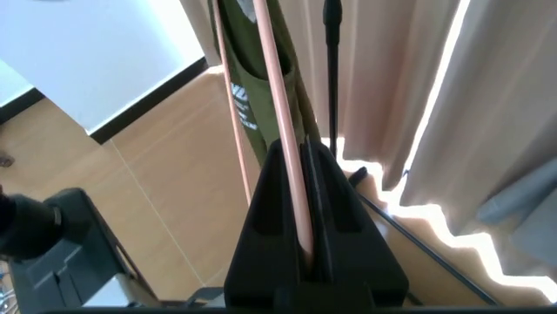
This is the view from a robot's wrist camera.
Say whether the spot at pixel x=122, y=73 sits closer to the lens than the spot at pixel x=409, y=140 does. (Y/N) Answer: N.
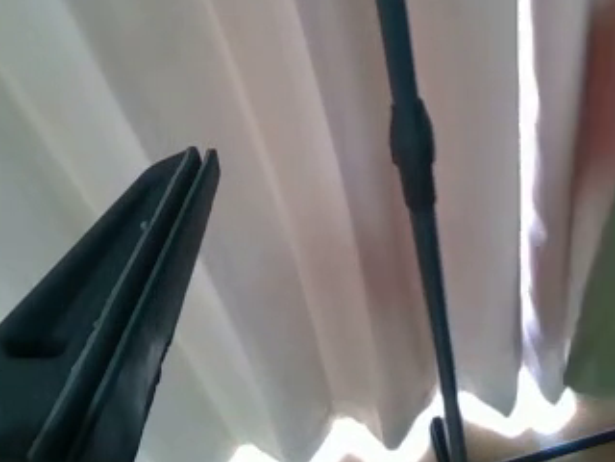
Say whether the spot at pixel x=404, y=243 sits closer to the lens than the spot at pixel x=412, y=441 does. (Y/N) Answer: Y.
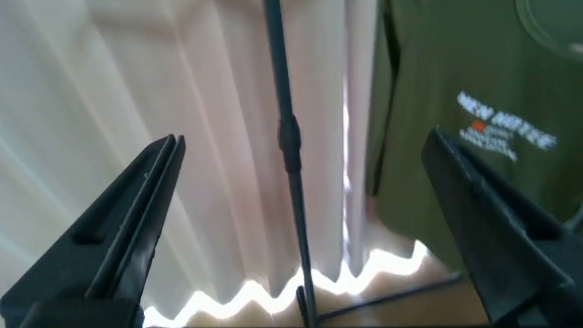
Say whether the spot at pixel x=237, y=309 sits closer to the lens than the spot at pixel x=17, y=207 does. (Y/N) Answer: N.
